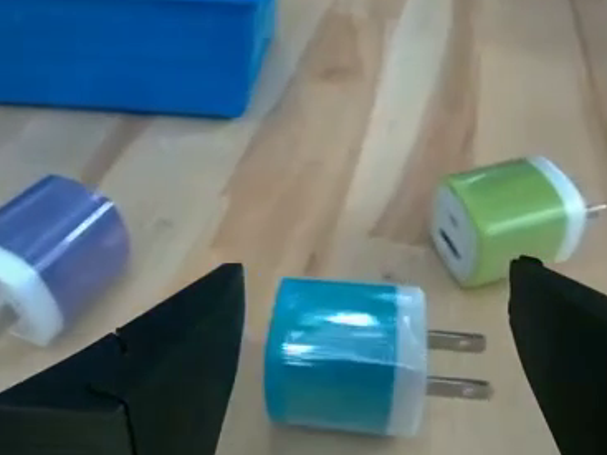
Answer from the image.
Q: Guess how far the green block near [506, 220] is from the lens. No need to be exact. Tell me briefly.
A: Its depth is about 14 cm.
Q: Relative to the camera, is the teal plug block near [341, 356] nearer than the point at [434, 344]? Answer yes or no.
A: yes
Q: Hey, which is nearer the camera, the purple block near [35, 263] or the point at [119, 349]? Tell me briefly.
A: Closer: the point at [119, 349]
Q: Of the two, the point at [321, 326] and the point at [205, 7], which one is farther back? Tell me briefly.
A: The point at [205, 7], it's more distant.
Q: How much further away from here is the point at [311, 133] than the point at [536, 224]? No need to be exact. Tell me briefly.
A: 7 cm farther.
